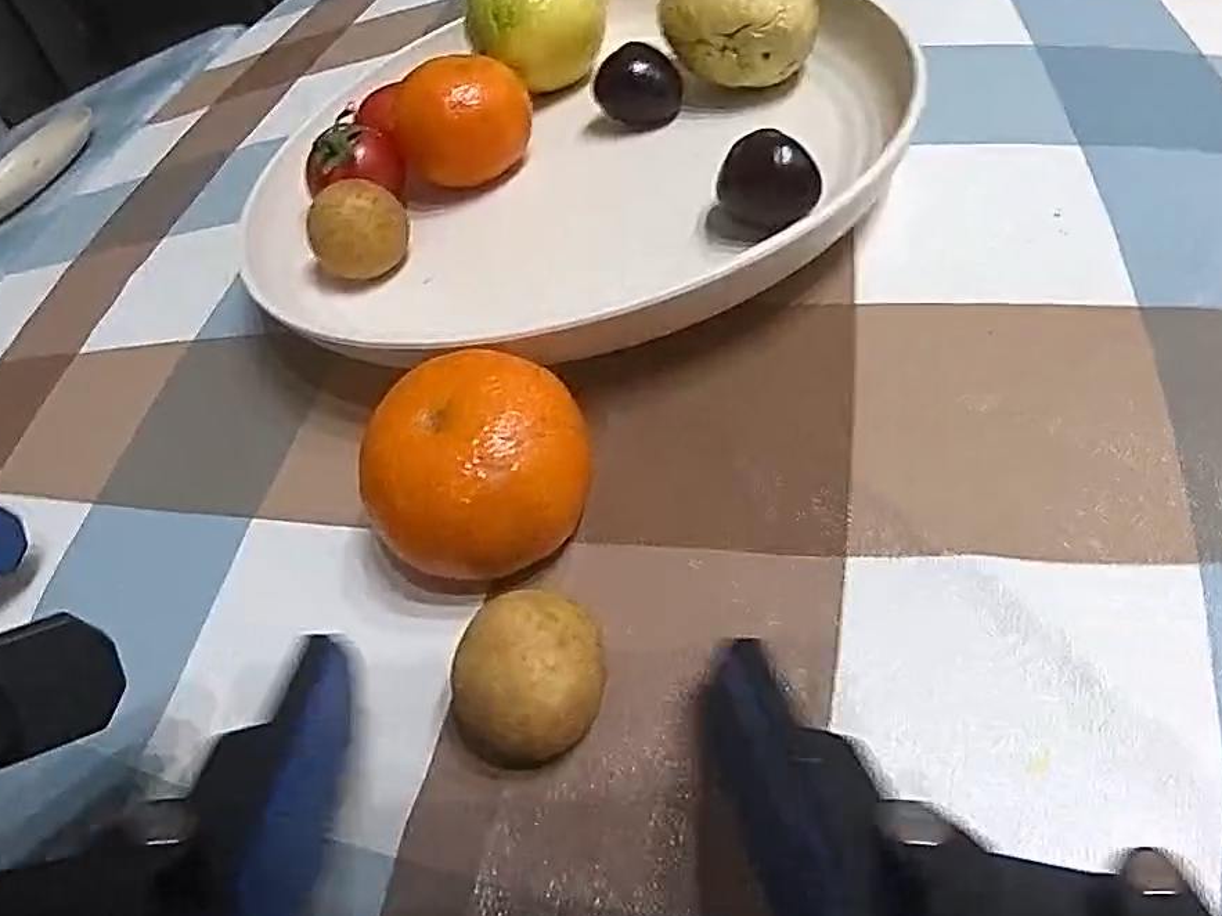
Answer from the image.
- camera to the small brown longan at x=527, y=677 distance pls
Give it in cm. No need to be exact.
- 12 cm.
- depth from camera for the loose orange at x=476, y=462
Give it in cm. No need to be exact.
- 14 cm.
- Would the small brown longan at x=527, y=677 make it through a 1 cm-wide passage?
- No.
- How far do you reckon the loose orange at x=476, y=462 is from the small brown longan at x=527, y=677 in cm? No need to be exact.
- 4 cm.
